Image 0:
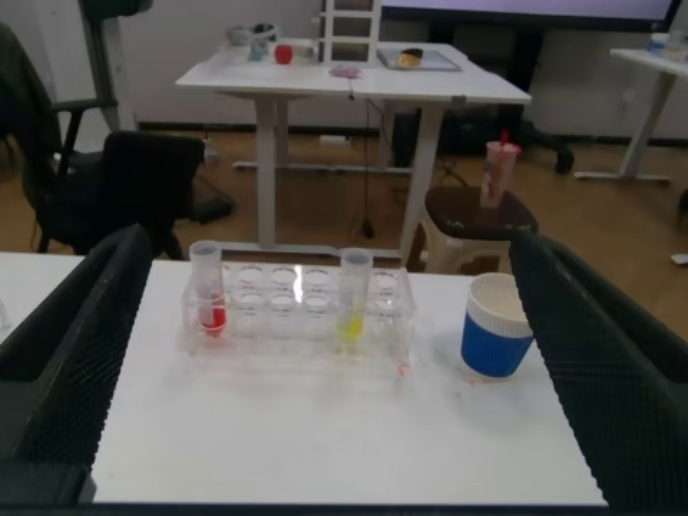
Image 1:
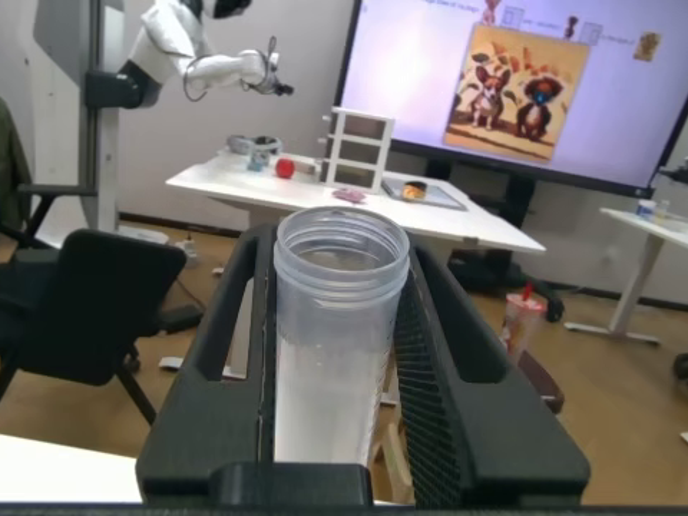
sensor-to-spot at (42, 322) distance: 3 ft
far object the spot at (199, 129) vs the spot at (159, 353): the spot at (199, 129)
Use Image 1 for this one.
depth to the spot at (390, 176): 7 ft
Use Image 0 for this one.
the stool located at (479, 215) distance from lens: 4 ft
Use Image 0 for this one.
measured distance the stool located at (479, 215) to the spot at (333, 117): 7 ft
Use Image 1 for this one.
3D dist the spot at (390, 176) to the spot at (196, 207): 5 ft
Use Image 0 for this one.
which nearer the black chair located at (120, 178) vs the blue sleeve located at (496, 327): the blue sleeve
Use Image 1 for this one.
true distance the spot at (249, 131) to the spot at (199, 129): 1 ft
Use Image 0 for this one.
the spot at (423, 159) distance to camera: 6 ft
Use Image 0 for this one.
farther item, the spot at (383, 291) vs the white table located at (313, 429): the spot at (383, 291)
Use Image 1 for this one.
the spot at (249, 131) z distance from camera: 10 ft
